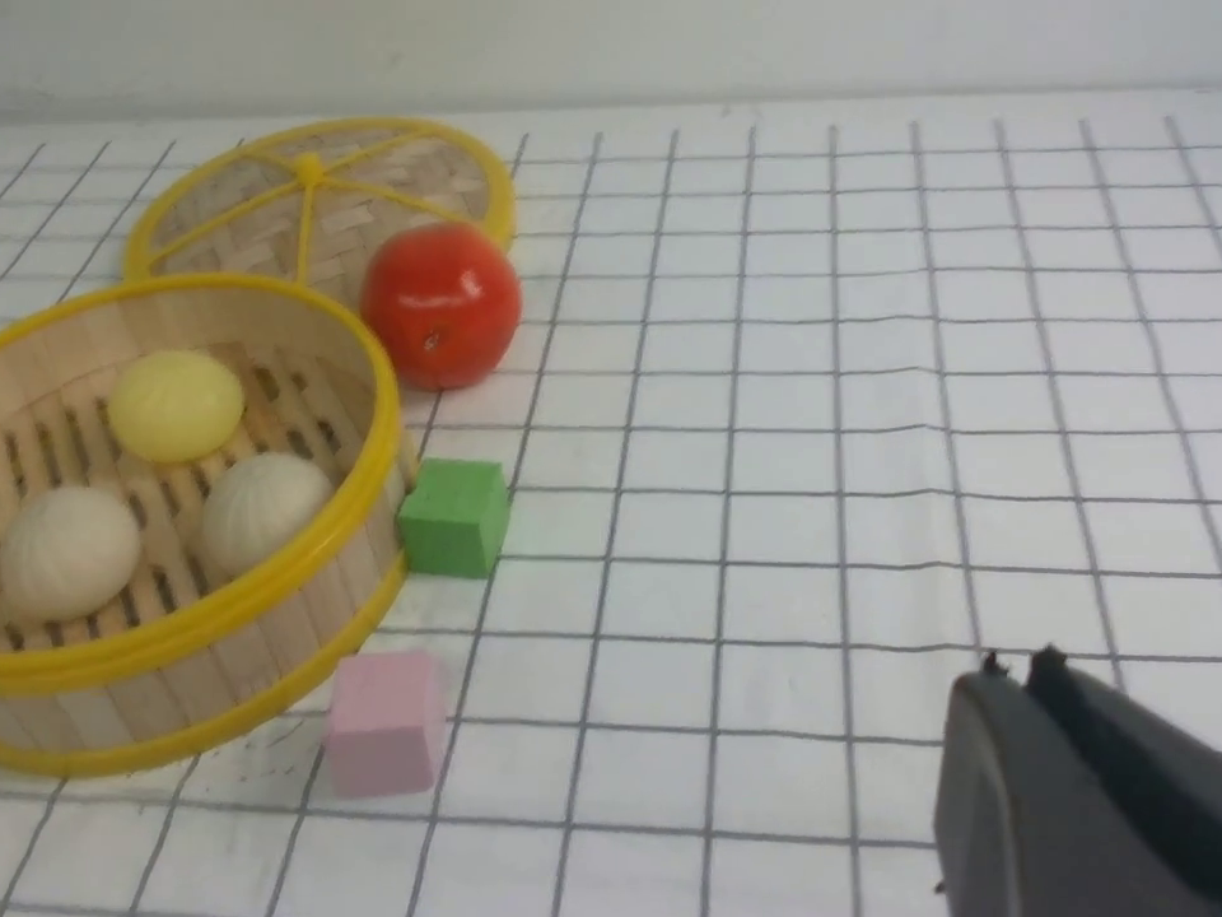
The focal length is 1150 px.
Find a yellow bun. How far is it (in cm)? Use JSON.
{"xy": [178, 392], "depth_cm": 49.7}
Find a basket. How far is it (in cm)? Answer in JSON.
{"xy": [111, 692], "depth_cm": 40.4}
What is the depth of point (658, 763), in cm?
41.3
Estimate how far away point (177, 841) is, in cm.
41.4
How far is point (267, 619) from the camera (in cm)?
41.9
